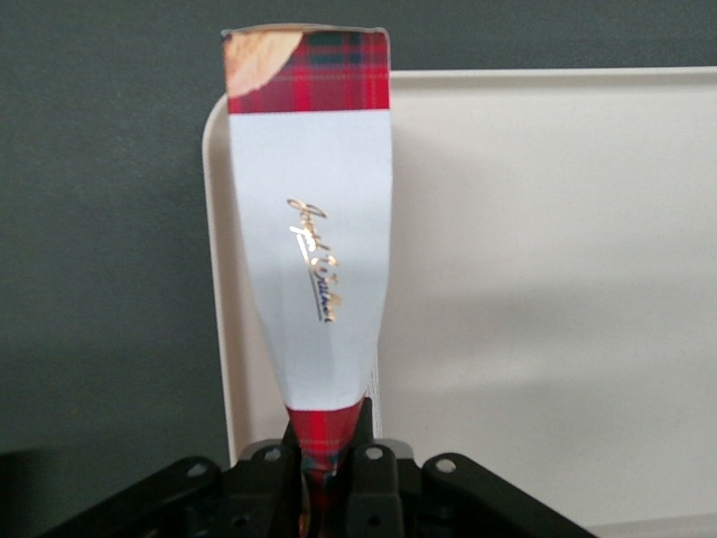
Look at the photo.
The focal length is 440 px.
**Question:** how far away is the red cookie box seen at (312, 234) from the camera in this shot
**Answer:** Approx. 4 in.

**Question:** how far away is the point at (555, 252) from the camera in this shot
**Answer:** Approx. 9 in.

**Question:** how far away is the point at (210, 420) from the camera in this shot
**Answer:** Approx. 9 in.

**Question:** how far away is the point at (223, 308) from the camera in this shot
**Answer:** Approx. 8 in.

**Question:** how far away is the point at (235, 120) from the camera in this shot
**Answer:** Approx. 4 in.

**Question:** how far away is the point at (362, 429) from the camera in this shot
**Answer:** Approx. 5 in.

